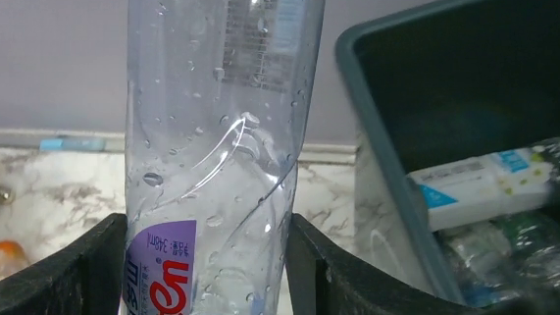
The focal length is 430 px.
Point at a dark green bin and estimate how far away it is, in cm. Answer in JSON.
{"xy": [493, 70], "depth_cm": 33.4}
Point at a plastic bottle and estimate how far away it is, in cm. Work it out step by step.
Location: (482, 187)
Opposite edges: (500, 152), (514, 212)
Size in pixels = sqrt((514 - 500)**2 + (212 - 152)**2) = 62 px
True size ~ 5.8 cm
Depth = focal length * true size / size in pixels = 430 * 5.8 / 62 = 40.2 cm
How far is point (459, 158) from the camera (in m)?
0.432
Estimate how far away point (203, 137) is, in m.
0.121
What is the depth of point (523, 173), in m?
0.390
